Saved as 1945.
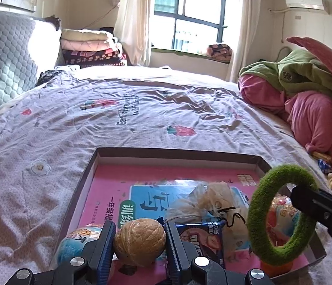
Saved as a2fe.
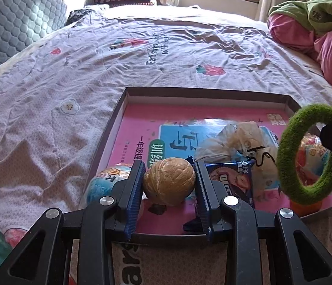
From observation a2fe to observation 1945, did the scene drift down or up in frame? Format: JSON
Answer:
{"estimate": "down"}
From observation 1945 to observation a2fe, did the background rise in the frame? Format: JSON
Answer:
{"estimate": "yes"}
